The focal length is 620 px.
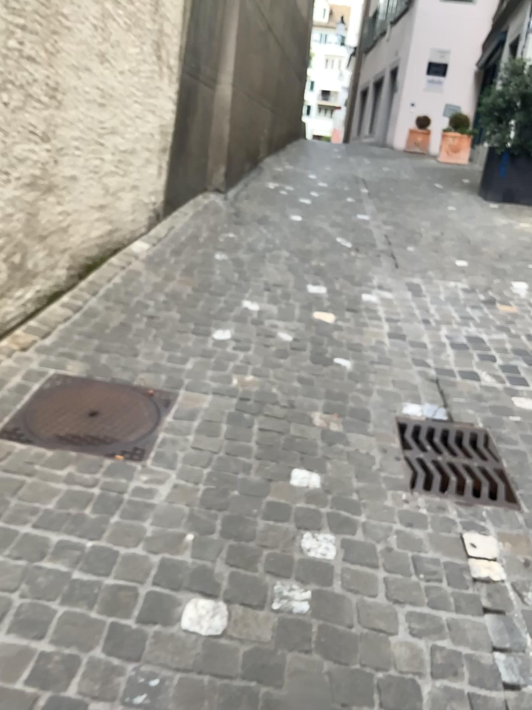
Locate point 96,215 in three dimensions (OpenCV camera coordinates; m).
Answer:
(-0.91, -0.75, 3.34)

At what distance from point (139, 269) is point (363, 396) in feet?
5.46

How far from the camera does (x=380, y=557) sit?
177 cm

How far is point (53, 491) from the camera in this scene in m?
1.82

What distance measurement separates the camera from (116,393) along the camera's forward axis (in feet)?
7.88

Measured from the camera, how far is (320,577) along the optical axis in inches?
65.4

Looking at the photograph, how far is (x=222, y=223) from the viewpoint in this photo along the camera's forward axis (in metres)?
4.88

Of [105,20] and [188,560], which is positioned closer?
[188,560]

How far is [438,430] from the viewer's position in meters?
2.52

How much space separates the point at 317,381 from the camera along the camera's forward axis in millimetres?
2707

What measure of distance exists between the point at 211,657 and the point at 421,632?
1.75ft

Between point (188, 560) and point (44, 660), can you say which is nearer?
point (44, 660)

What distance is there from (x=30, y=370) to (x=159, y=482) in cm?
89

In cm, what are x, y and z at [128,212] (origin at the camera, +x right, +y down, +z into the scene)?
(-86, -89, 386)

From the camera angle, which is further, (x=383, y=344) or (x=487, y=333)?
(x=487, y=333)

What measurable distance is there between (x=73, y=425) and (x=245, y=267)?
6.73 ft

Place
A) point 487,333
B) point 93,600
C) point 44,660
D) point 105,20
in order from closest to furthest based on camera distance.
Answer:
point 44,660 → point 93,600 → point 105,20 → point 487,333

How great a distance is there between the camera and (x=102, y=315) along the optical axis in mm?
3027

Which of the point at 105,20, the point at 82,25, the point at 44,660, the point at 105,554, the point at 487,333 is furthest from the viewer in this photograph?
the point at 487,333

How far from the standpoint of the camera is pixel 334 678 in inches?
55.2

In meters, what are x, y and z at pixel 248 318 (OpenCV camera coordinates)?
(-0.09, -0.19, 3.25)

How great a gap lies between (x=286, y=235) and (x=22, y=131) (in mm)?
2612

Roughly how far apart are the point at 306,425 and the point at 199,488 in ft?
1.90
